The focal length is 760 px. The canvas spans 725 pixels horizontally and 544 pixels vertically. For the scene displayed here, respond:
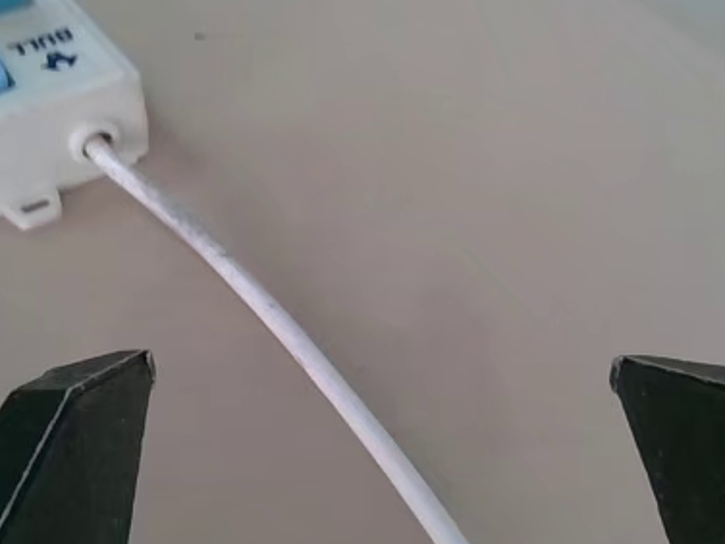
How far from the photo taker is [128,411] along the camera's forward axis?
92 millimetres

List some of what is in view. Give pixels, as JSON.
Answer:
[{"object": "cable", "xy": [295, 342]}]

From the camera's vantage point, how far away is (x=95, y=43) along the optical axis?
231 millimetres

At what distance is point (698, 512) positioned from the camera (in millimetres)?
84

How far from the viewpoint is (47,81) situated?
0.217 metres

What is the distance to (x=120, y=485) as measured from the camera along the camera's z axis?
0.088 m

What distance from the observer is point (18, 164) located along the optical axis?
0.718ft
